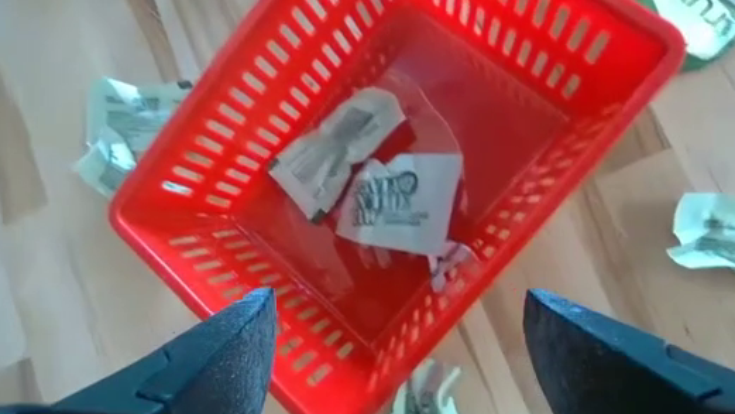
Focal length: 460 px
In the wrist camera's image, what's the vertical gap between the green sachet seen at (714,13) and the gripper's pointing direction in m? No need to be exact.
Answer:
0.07 up
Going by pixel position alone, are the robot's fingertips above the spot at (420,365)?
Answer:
yes
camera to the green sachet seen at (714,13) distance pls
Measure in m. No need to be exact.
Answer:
0.17
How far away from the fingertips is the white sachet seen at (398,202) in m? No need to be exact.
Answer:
0.08
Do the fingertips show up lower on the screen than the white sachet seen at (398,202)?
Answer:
yes
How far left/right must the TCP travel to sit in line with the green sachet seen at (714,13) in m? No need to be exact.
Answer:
0.12 to the right
